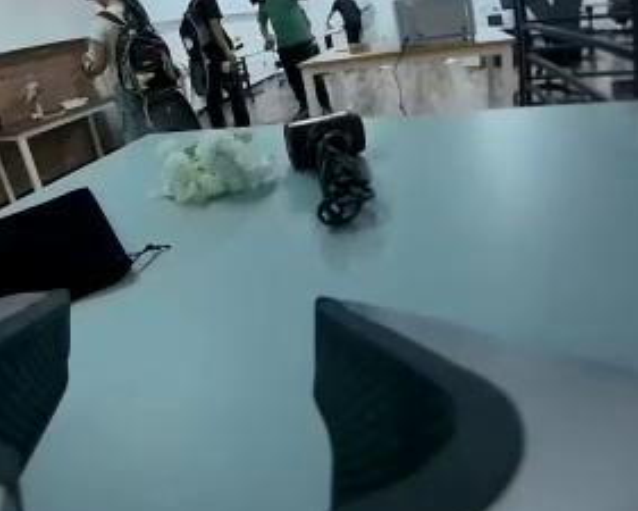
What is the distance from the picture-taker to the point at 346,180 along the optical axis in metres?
0.406

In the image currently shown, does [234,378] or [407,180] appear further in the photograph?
[407,180]

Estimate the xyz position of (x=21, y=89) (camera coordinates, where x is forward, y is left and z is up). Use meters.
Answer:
(1.973, 2.525, 1.317)

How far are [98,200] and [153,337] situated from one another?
0.369 m

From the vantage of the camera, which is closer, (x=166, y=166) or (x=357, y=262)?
(x=357, y=262)

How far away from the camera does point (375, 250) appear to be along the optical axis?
0.356 metres

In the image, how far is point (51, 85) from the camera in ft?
7.298

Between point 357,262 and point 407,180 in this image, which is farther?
point 407,180

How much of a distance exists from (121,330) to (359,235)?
0.819ft

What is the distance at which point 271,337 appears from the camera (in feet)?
0.910

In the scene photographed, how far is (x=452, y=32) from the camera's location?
5.359 ft

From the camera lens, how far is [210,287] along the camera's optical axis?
327mm

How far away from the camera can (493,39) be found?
1.604 m

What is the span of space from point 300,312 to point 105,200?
1.371 ft

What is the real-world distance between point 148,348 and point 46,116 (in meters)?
2.928

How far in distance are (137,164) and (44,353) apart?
2.283 ft

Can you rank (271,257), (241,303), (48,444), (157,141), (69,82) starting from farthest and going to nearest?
(69,82), (157,141), (271,257), (241,303), (48,444)

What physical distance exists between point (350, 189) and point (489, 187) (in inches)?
6.72

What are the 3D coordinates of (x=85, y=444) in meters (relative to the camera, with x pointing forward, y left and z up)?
(0.192, 0.135, -0.135)

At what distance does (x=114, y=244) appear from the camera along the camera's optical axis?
1.204ft

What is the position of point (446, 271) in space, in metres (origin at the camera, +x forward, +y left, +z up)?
(0.323, -0.110, -0.016)

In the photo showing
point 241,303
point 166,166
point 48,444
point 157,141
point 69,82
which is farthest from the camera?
point 69,82

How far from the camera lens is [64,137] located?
2570 millimetres
